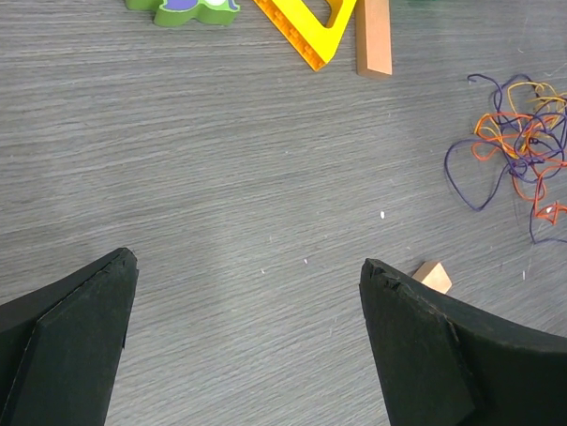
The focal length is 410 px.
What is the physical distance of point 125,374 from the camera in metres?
0.225

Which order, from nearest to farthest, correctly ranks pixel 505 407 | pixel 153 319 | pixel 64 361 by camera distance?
pixel 505 407
pixel 64 361
pixel 153 319

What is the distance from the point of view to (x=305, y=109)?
0.302m

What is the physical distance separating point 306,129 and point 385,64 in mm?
90

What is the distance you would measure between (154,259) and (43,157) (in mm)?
84

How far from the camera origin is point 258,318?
0.269m

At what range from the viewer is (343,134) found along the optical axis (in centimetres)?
31.7

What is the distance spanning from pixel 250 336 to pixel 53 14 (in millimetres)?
228

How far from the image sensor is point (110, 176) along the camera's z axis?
0.756ft

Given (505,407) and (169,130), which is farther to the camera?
(169,130)

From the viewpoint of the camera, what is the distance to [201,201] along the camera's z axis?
25.7 cm

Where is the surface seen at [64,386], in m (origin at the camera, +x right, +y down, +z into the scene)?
(-0.051, 0.040, 0.090)

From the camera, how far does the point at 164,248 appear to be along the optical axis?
242 millimetres

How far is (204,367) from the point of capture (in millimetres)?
248

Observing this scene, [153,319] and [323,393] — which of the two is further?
[323,393]

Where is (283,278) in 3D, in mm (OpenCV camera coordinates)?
(0, 45, 281)

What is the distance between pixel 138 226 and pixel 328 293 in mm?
143

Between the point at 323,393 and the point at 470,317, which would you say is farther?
the point at 323,393

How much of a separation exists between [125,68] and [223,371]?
19.7cm

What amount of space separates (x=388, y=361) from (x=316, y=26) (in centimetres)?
24.8

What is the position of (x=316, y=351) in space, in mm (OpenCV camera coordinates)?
(23, 98, 288)

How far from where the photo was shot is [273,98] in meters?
0.289

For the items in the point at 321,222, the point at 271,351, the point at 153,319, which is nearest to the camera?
the point at 153,319
